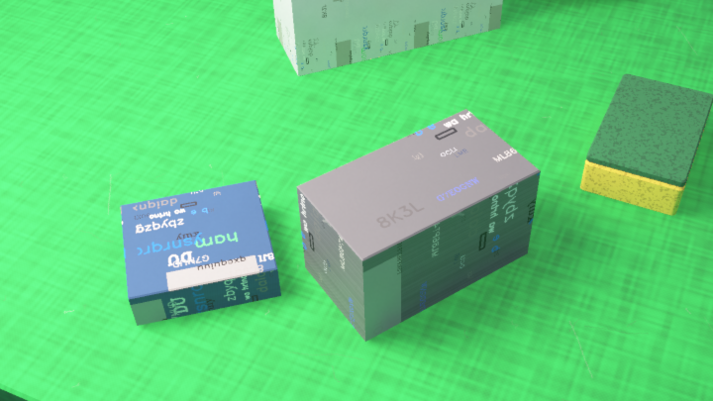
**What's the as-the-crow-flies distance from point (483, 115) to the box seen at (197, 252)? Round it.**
I'd say 25 centimeters.

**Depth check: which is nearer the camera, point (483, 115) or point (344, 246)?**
That would be point (344, 246).

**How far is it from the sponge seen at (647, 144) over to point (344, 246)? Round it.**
I'd say 23 centimeters.

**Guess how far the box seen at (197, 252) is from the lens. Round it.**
It's about 54 centimeters away.

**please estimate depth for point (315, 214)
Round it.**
It's roughly 51 centimeters from the lens.

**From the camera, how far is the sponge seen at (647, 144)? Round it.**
About 59 centimeters.

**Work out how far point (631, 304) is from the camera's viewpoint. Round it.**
54 centimeters or so.

